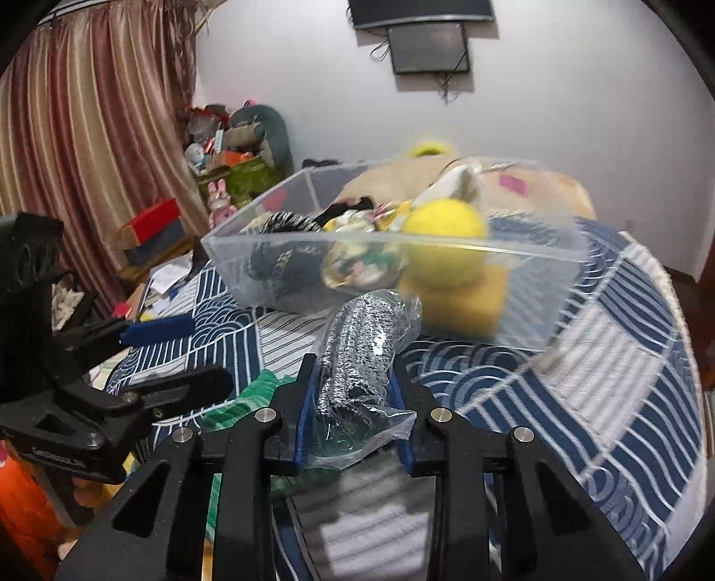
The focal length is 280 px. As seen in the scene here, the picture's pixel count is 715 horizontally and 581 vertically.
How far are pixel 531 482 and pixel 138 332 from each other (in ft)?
0.704

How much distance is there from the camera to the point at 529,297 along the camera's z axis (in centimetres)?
11.5

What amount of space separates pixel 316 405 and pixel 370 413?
0.022m

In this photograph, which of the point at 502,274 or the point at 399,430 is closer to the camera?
the point at 399,430

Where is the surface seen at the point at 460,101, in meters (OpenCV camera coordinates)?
(0.565, -0.999, 1.072)

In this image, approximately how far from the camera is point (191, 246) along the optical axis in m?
1.057

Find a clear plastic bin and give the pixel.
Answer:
(233, 258)

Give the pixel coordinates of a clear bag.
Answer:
(361, 343)

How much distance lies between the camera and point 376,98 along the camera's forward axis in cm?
123.0

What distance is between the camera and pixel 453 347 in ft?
0.501

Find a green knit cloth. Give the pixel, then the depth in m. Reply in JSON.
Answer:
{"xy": [258, 389], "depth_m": 0.147}

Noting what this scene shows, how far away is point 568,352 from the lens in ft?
0.410

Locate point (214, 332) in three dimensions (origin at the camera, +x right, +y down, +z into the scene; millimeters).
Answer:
(-123, 33, 229)

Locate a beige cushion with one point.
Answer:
[527, 183]

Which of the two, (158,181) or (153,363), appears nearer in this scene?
(153,363)

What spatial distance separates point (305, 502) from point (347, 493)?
22 millimetres

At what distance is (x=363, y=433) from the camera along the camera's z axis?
3.21 inches

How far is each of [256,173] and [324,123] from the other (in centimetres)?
51.1

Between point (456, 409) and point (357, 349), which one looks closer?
point (357, 349)

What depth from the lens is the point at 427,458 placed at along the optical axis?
62mm

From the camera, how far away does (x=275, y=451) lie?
6.4 cm

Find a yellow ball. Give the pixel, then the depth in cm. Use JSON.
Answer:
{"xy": [445, 219], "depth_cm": 13.3}
